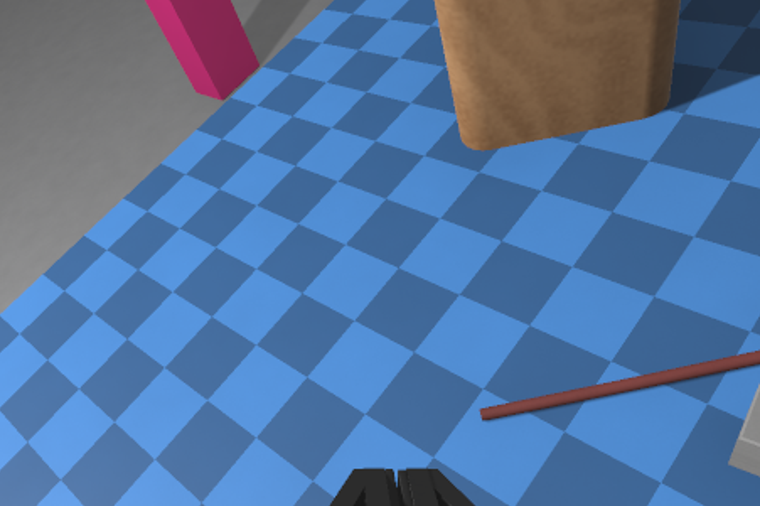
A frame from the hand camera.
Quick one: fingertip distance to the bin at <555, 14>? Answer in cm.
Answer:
approximately 21.0 cm
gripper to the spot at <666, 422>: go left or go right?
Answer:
right
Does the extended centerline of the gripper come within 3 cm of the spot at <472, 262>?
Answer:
no
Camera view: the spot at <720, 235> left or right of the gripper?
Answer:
right
